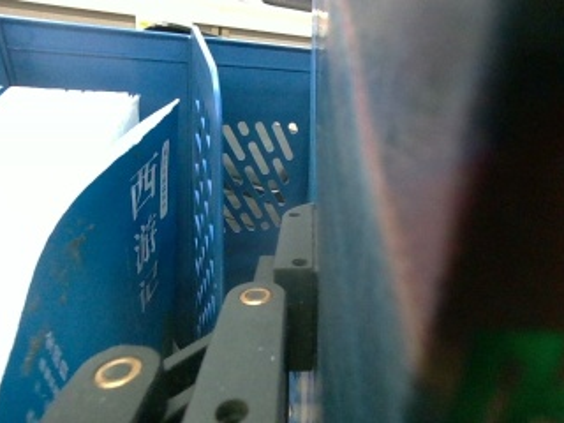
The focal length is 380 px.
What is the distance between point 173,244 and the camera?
0.791 feet

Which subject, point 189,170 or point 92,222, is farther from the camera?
point 189,170

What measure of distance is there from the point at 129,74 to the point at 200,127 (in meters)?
0.049

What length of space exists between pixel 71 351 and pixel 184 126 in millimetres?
131

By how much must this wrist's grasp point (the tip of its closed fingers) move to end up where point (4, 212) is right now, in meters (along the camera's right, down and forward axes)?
(-0.113, -0.007, 0.025)

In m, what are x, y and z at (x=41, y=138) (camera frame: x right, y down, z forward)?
(-0.097, -0.029, 0.161)

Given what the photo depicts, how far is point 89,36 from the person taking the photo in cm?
18.9

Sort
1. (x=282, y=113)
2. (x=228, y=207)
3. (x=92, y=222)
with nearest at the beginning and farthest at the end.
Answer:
1. (x=92, y=222)
2. (x=282, y=113)
3. (x=228, y=207)

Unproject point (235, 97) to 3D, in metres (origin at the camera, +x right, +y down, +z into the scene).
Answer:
(-0.027, -0.067, 0.229)

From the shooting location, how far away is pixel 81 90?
0.199 meters

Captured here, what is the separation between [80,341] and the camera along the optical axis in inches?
5.01

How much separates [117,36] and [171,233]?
108mm

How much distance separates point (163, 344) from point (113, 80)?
0.171 m

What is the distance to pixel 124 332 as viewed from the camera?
0.579 ft

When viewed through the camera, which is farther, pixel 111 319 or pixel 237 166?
pixel 237 166

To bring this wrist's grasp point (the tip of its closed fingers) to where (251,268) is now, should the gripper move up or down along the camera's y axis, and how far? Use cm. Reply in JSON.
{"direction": "down", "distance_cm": 3.8}

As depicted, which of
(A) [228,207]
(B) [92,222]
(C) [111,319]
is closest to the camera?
(B) [92,222]

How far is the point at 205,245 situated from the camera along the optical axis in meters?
0.201

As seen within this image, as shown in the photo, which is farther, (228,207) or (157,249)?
(228,207)

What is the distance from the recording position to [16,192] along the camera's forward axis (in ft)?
0.469

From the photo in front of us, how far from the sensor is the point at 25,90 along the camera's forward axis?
0.178 m

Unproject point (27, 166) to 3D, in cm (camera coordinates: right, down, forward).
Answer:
(-9.6, -1.7, 15.1)

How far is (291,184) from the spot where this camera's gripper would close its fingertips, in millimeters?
162

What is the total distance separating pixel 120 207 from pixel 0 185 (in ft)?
0.130

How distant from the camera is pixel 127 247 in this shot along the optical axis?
16.9cm

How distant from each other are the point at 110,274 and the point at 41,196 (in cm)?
3.7
